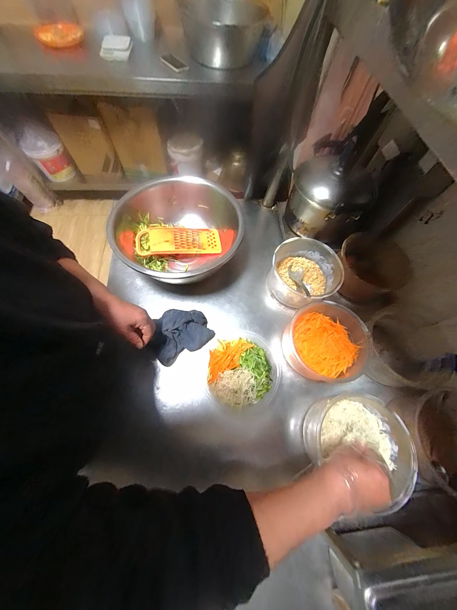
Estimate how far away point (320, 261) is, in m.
0.50
